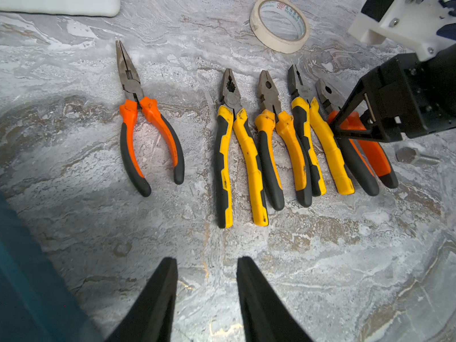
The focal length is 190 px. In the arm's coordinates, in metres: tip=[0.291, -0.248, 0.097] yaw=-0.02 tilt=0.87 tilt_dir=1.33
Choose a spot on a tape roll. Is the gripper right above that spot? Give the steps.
Tape roll: pixel (282, 45)
Spot straight below the gripper: (183, 257)
Gap right in the picture ≈ 0.133 m
Gap up in the picture ≈ 0.266 m
Picture right, in the arm's axes = (cos(yaw), sin(yaw)) = (cos(-0.02), sin(-0.02)) = (1.000, -0.020)
Picture up, in the arm's axes = (-sin(yaw), cos(yaw)) = (0.020, 1.000)
Move = gap right × picture right + gap up × picture up = 0.133 × (1.000, -0.020) + 0.266 × (0.020, 1.000) = (0.138, 0.263) m
Target = tip + move = (0.291, -0.248) + (0.138, 0.263) = (0.429, 0.015) m
Length of the move = √(0.138² + 0.263²) = 0.297 m
Lined up (within 0.02 m)? 0.297 ≥ 0.02, so no
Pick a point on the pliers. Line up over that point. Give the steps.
Pliers: pixel (128, 75)
Spot straight below the gripper: (183, 257)
Gap right in the picture ≈ -0.068 m
Gap up in the picture ≈ 0.166 m
Picture right, in the arm's axes = (cos(yaw), sin(yaw)) = (cos(-0.02), sin(-0.02)) = (1.000, -0.020)
Picture up, in the arm's axes = (-sin(yaw), cos(yaw)) = (0.020, 1.000)
Move = gap right × picture right + gap up × picture up = -0.068 × (1.000, -0.020) + 0.166 × (0.020, 1.000) = (-0.065, 0.167) m
Target = tip + move = (0.291, -0.248) + (-0.065, 0.167) = (0.226, -0.081) m
Length of the move = √((-0.065)² + 0.167²) = 0.179 m
Lined up before moving (within 0.02 m)? 0.179 ≥ 0.02, so no
